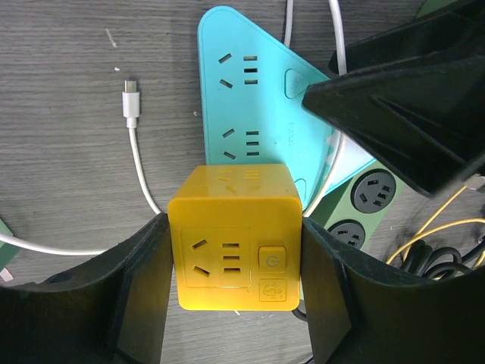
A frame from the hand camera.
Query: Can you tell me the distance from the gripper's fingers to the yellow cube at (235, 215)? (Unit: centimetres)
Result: 2.1 cm.
